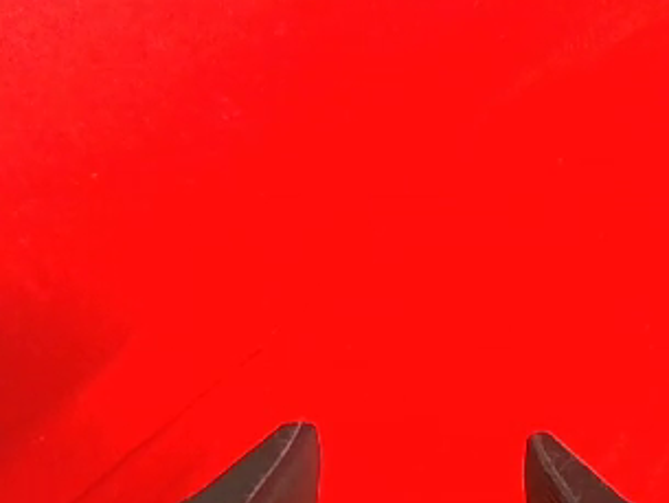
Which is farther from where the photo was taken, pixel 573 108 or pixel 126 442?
pixel 573 108

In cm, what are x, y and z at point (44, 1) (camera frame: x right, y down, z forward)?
(-5.6, -4.9, 18.1)

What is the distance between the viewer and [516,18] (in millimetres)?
238

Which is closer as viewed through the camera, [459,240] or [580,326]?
[459,240]

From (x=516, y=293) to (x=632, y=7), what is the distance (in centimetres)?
9.3

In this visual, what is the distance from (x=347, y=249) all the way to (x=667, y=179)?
0.403 ft

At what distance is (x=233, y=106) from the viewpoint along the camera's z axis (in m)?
0.20

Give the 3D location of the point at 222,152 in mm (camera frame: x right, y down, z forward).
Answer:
(-25, -22, 204)

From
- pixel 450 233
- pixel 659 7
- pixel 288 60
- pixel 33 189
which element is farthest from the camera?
pixel 659 7

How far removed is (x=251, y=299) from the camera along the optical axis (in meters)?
0.21

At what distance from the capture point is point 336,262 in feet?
0.73

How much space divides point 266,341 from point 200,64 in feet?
0.22

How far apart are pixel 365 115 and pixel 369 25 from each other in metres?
0.02

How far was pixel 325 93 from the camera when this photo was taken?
21.5cm

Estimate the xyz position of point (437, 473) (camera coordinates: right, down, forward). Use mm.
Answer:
(31, 67, 253)

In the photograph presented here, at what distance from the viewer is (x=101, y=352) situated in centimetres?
19.8

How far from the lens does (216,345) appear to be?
0.697 ft

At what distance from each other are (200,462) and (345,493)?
0.04 metres

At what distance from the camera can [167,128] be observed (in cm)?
19.7

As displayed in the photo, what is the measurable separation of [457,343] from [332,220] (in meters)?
0.06

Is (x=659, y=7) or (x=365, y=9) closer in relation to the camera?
(x=365, y=9)

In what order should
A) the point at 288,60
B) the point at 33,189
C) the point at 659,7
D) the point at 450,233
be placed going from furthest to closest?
the point at 659,7 > the point at 450,233 > the point at 288,60 > the point at 33,189

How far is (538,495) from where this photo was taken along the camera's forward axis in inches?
4.68
